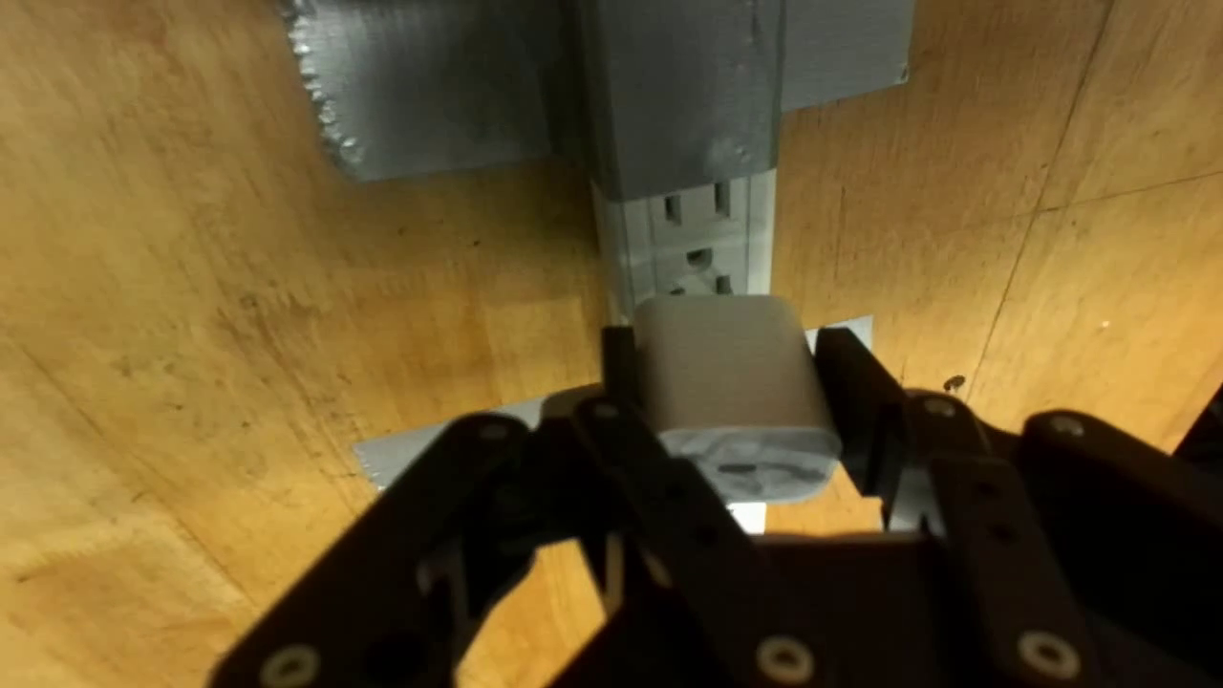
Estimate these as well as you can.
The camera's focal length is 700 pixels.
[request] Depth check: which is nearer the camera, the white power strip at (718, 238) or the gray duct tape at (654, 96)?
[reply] the gray duct tape
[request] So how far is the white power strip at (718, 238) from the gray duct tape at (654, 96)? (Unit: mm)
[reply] 43 mm
